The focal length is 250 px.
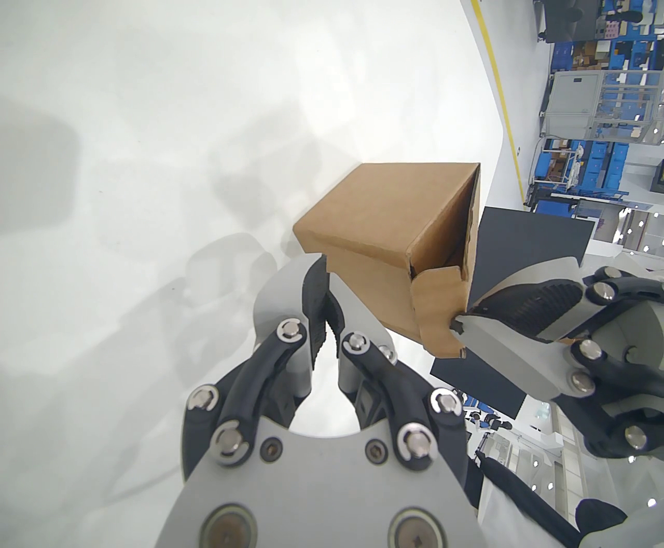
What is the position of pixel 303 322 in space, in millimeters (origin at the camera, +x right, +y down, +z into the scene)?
(-7, 15, 83)

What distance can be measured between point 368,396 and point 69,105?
0.134m

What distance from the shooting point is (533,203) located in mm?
5326

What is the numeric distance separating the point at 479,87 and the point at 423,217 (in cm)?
32.4

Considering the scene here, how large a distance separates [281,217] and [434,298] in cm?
9.4

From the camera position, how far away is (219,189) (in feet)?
0.380

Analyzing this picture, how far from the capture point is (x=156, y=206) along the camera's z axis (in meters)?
0.099

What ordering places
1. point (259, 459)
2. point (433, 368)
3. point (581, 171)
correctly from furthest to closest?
1. point (581, 171)
2. point (433, 368)
3. point (259, 459)

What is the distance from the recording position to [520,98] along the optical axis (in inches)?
115.87

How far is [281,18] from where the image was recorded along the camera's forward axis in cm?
11.2

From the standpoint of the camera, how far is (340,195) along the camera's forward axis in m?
0.156

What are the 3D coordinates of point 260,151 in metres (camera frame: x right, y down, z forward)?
(-0.032, -0.064, 0.125)

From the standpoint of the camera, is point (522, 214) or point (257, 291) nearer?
point (257, 291)

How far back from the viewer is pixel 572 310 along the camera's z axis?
10.1cm

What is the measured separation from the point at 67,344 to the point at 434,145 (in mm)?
319

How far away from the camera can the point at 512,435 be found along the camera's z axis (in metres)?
4.713

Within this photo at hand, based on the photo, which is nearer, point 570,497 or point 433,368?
point 433,368

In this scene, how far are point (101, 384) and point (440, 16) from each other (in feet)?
1.184

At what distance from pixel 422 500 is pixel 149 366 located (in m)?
0.122

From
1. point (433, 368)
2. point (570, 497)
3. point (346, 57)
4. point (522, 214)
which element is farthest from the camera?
point (570, 497)

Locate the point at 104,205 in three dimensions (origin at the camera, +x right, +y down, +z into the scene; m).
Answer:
(-0.080, -0.026, 0.087)

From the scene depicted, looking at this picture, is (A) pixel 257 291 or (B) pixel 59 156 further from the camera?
(A) pixel 257 291

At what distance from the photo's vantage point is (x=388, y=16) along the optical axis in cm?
16.0
